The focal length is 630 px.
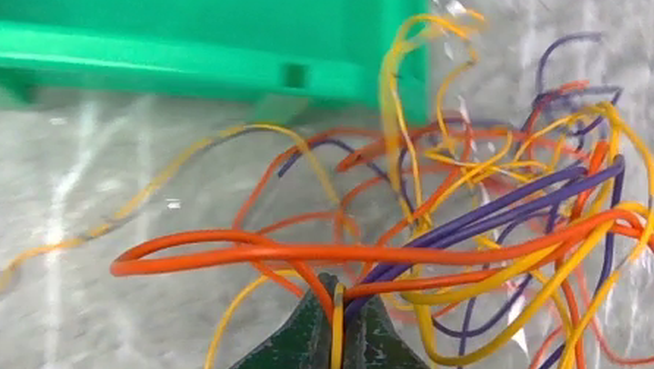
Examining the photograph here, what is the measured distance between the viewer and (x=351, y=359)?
3.69 inches

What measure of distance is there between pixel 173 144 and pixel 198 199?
0.075 feet

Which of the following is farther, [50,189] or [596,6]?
[596,6]

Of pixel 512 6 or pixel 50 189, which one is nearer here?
pixel 50 189

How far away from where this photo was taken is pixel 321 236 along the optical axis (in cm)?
25.3

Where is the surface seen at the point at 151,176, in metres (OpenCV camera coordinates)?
(-0.065, -0.003, 0.242)

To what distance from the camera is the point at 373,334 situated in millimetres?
104

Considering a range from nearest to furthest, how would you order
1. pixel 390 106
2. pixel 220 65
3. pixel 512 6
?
pixel 220 65 < pixel 390 106 < pixel 512 6

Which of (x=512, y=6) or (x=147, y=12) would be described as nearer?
(x=147, y=12)

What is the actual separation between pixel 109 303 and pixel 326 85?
0.122 meters

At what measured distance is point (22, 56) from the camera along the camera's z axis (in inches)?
6.36

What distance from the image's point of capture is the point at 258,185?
0.819 ft

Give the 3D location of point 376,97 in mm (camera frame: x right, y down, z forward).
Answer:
(15, -25, 187)

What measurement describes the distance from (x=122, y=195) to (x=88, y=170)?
15 mm

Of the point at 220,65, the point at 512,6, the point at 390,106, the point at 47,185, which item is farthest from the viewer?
the point at 512,6

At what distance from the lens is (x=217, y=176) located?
24.7cm

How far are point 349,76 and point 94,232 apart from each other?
0.118 meters

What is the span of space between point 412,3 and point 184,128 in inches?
3.80

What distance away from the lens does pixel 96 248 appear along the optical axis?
0.776 feet

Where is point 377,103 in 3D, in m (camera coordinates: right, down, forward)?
(0.015, -0.024, 0.188)

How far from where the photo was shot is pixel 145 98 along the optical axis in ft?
0.799

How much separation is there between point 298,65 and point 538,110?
0.470ft

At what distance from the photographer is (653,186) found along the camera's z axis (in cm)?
28.4
